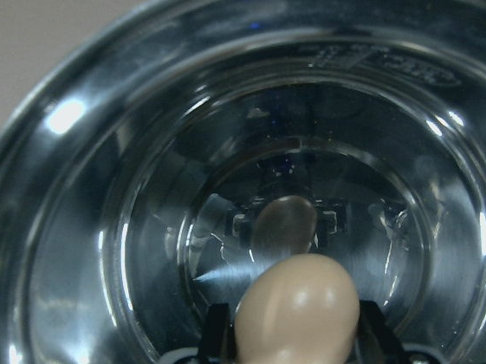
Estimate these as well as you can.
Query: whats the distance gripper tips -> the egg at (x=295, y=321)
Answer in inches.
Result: about 1.4 inches
